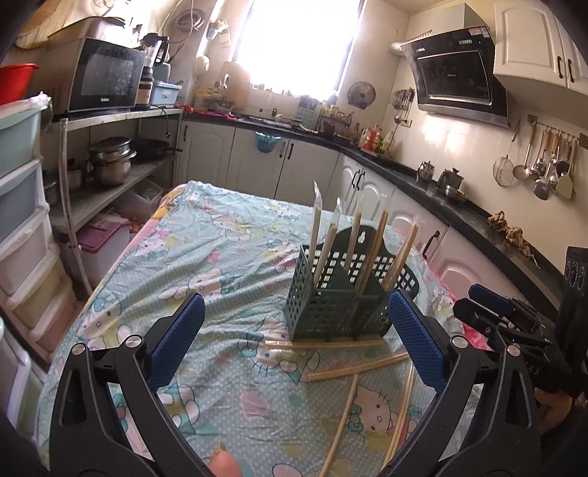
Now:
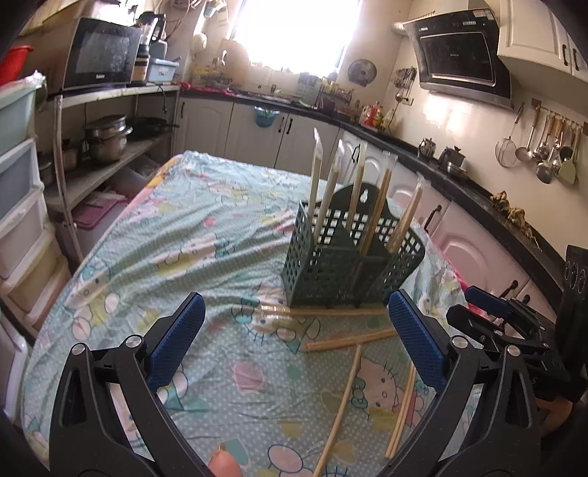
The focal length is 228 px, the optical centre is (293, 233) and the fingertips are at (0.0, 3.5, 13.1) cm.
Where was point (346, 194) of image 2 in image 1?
[345, 237]
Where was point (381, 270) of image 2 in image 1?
[377, 306]
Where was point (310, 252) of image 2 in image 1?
[310, 293]
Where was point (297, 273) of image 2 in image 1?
[299, 312]
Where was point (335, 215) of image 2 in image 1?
[334, 255]
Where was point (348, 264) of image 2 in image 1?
[346, 303]
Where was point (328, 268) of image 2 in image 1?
[327, 307]
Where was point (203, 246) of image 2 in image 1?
[209, 281]
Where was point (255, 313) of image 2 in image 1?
[260, 347]
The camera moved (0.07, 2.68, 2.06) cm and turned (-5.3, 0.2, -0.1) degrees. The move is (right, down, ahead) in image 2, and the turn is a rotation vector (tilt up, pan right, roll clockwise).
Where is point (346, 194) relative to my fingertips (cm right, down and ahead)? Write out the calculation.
Match in image 1: (345, 237)
Lens distortion: too large to triangulate
Estimated depth ≈ 28.6 cm
Right of the camera ≈ 6.9 cm
Down from the camera ≈ -5.1 cm
Offset = (right, down, depth) - fingertips = (6.9, -5.1, 28.6) - (0.0, 3.5, 13.1) = (6.9, -8.6, 15.5) cm
Between the fingers? no
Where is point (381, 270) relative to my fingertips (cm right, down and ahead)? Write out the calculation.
Match in image 1: (377, 306)
Lens distortion: too large to triangulate
Estimated depth ≈ 27.9 cm
Right of the camera ≈ 11.5 cm
Down from the camera ≈ 4.8 cm
Offset = (right, down, depth) - fingertips = (11.5, 4.8, 27.9) - (0.0, 3.5, 13.1) = (11.5, 1.3, 14.8) cm
Between the fingers? no
